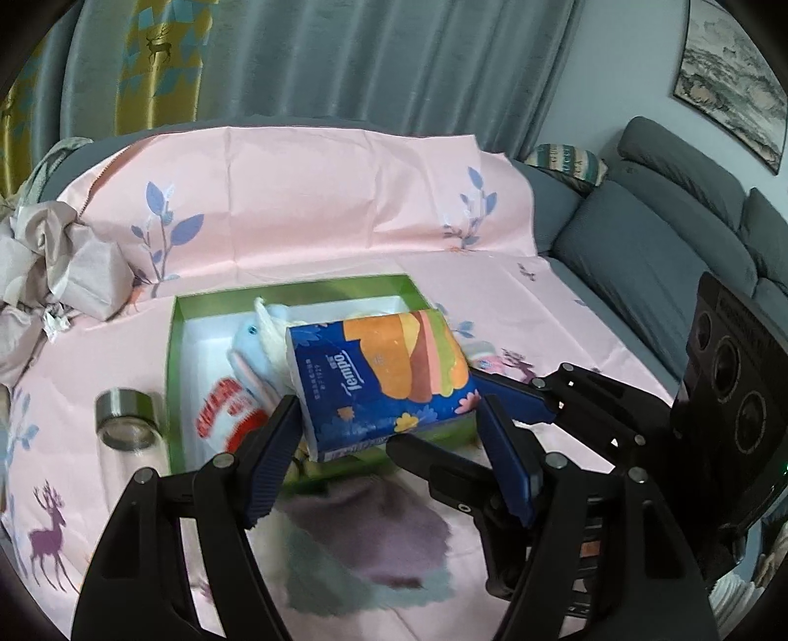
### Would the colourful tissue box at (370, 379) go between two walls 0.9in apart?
no

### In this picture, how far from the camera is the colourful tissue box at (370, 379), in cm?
roughly 10.8cm

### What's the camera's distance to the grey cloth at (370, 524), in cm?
roughly 17.4cm

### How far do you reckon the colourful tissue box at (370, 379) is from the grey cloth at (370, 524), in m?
roughly 0.136m

